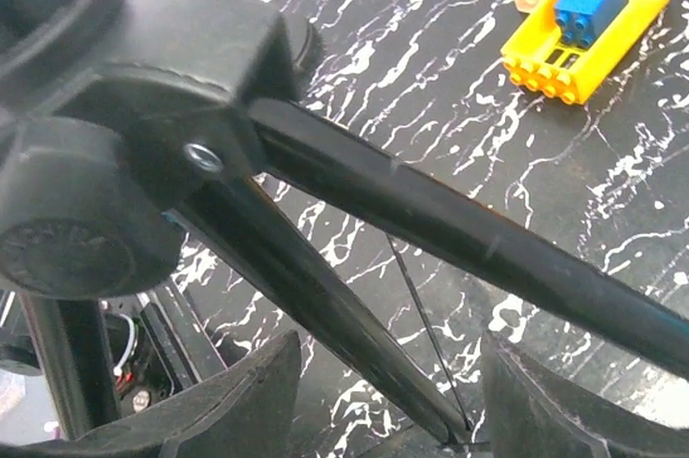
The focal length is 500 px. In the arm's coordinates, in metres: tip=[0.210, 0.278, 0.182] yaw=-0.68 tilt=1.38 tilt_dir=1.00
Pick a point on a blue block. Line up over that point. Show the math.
Blue block: at (592, 0)
Going straight down, the gripper lands at: (388, 344)
Gap right in the image: about 0.089 m
Gap up in the image: about 0.272 m
Image right, in the arm's axes = (cos(yaw), sin(yaw)) = (cos(-0.68), sin(-0.68)) = (0.778, -0.629)
Image up, in the arm's axes = (-sin(yaw), cos(yaw)) = (0.629, 0.778)
Move = gap right * image right + gap up * image up = 0.089 * (0.778, -0.629) + 0.272 * (0.629, 0.778) = (0.240, 0.156) m
Target = tip + move = (0.210, 0.278) + (0.240, 0.156) = (0.450, 0.434) m
Distance to move = sqrt(0.240^2 + 0.156^2) = 0.286 m
Lined up already (within 0.02 m)? 0.286 >= 0.02, so no
